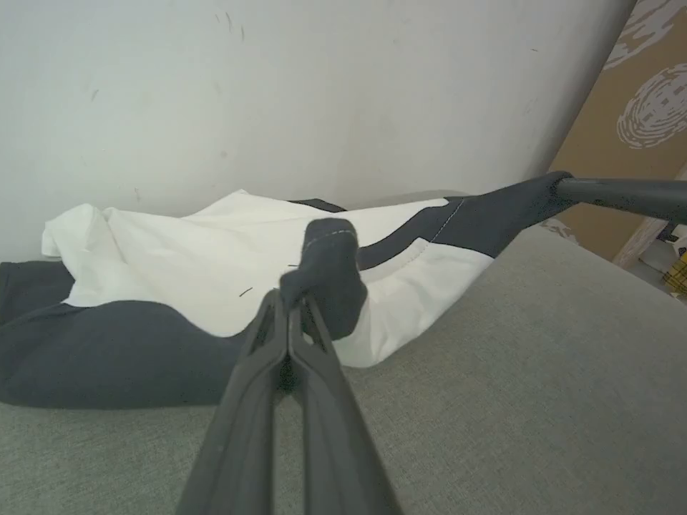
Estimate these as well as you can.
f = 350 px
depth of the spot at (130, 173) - 42.1 centimeters.
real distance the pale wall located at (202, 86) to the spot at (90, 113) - 13.2 centimeters.
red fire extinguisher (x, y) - No red fire extinguisher in this image.
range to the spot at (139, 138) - 40.4 centimeters.
